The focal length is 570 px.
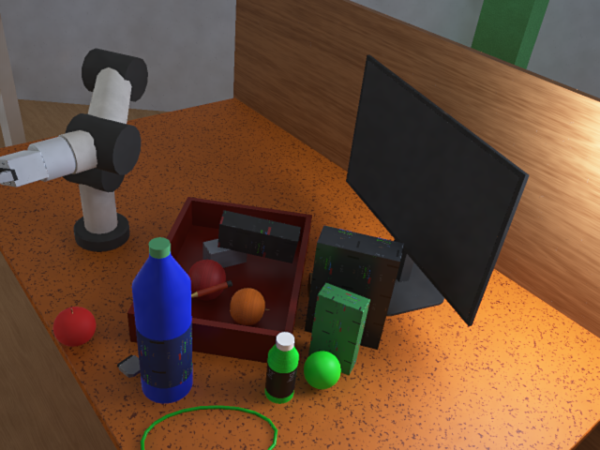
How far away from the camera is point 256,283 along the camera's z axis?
48.87 inches

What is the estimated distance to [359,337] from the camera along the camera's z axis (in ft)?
3.35

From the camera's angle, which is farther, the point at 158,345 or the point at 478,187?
the point at 478,187

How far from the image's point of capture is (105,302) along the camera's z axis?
3.792ft

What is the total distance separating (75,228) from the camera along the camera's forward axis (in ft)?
4.22

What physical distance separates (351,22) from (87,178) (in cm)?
78.0

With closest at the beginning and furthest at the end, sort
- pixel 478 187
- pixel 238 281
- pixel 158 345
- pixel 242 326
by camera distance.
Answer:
pixel 158 345 → pixel 478 187 → pixel 242 326 → pixel 238 281

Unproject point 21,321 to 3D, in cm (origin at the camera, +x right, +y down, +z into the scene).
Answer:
(-97.8, 33.7, 200.3)

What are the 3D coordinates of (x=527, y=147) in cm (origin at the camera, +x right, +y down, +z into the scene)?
(47.9, -16.3, 120.5)

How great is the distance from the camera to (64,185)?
4.868 ft

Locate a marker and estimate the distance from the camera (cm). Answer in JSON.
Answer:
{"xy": [212, 289], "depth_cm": 112.7}

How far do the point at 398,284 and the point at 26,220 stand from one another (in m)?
0.88

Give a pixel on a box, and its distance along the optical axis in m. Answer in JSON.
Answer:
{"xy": [356, 274], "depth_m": 1.030}

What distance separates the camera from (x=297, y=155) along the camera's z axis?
1.74m

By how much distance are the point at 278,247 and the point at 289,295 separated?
106 millimetres

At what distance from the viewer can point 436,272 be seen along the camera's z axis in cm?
112.0

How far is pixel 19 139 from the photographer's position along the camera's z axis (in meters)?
2.37

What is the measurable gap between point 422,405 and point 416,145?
1.602 ft

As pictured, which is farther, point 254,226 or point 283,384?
point 254,226

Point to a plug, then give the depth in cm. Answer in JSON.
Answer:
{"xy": [129, 366], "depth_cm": 101.7}
